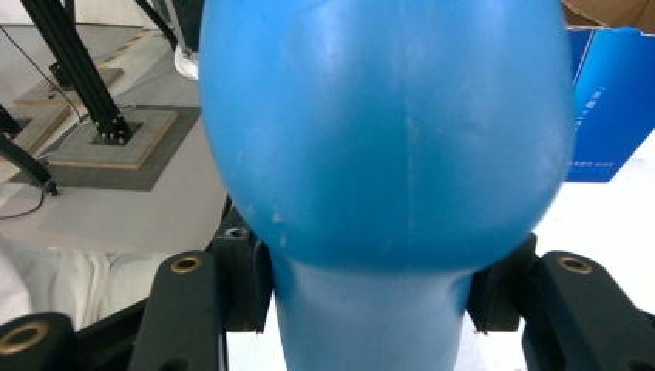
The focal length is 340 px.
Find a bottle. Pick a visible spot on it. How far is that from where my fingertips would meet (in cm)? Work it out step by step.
Where the fingertips would meet: pixel (353, 204), depth ≈ 11.2 cm
Bottle: pixel (386, 139), depth ≈ 4.4 cm
Ahead = object depth - fingertip depth = 4.4 - 11.2 = -6.8 cm
Right of the fingertips ≈ -0.1 cm
Down from the fingertips ≈ -1.2 cm
Distance = sqrt(ahead^2 + right^2 + down^2) = sqrt((-6.8)^2 + (-0.1)^2 + (-1.2)^2) = 6.9 cm
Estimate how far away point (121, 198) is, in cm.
126.0
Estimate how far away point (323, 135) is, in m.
0.045
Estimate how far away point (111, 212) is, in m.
1.212
